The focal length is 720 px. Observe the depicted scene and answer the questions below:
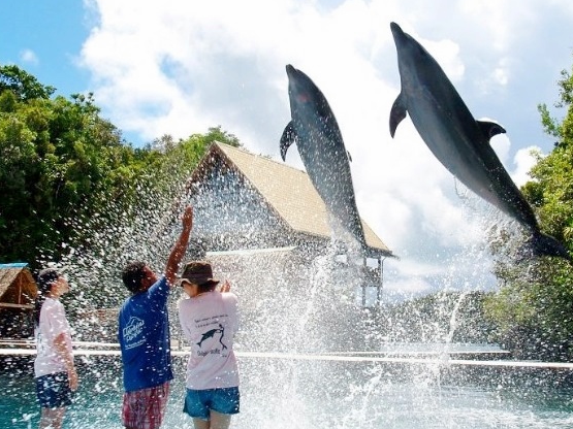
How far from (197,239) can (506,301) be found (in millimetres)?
10811

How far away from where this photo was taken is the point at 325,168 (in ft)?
22.9

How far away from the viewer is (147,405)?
4.70m

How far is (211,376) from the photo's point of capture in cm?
424

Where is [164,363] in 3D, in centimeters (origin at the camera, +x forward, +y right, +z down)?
(471, -80, 98)

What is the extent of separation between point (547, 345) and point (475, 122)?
2043 centimetres

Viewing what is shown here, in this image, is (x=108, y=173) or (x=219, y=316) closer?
(x=219, y=316)

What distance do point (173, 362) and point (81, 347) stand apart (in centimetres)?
497

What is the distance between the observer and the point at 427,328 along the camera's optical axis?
43.7 ft

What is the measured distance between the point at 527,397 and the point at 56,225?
95.8 feet

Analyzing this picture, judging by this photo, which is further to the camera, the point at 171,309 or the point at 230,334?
the point at 171,309

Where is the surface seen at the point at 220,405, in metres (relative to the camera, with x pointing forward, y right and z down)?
(4.21, -0.39, 1.12)

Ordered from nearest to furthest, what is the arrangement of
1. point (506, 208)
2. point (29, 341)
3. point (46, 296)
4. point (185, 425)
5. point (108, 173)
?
point (46, 296)
point (506, 208)
point (185, 425)
point (29, 341)
point (108, 173)

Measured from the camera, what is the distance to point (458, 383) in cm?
1713

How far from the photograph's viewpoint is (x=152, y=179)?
39530 mm

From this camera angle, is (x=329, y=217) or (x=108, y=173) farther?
(x=108, y=173)

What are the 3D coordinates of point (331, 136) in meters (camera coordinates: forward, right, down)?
(6.93, 0.44, -0.75)

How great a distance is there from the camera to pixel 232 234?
26565 millimetres

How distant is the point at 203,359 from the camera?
4.27 m

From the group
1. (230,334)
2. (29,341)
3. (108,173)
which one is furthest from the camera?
(108,173)

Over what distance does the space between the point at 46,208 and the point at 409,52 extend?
33.5 m

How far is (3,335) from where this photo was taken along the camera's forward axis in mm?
29887

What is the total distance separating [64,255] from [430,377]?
26516 mm
